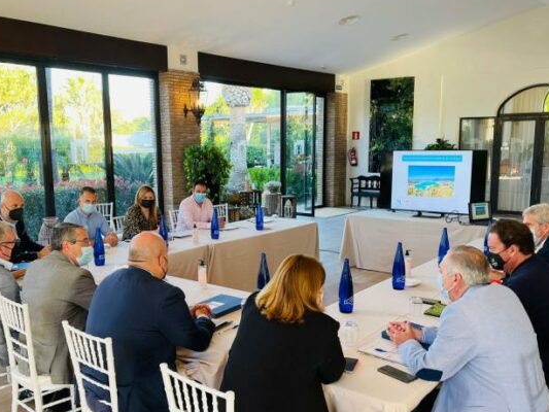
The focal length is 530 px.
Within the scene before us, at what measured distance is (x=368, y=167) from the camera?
12851mm

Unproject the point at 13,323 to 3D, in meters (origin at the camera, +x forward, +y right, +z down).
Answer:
(2.77, -1.39, 0.63)

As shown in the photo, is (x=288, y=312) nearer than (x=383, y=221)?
Yes

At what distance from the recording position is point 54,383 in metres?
2.83

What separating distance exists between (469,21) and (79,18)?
24.1 feet

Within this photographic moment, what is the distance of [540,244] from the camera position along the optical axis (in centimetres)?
347

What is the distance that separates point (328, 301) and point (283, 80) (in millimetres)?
6467

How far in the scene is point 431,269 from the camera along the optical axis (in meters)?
3.81

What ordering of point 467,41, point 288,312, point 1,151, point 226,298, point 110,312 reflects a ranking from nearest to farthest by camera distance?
point 288,312
point 110,312
point 226,298
point 1,151
point 467,41

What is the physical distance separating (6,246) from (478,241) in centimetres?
404

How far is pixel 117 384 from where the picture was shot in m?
2.35

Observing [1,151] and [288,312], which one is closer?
[288,312]

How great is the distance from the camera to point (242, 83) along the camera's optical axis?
1005 centimetres

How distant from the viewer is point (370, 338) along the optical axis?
8.31 ft

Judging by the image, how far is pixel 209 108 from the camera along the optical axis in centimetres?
975

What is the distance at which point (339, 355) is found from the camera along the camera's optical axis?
194 cm

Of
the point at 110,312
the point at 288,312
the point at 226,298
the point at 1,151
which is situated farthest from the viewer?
the point at 1,151

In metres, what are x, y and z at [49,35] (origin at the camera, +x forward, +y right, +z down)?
(6.76, -2.87, -2.17)

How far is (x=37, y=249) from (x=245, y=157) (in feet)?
21.8

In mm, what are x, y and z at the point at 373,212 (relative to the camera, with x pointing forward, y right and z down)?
(7370, 1373, 96)

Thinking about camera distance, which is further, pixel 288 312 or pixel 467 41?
pixel 467 41

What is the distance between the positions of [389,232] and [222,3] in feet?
12.1

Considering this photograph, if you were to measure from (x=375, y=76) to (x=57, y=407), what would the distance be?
35.6ft
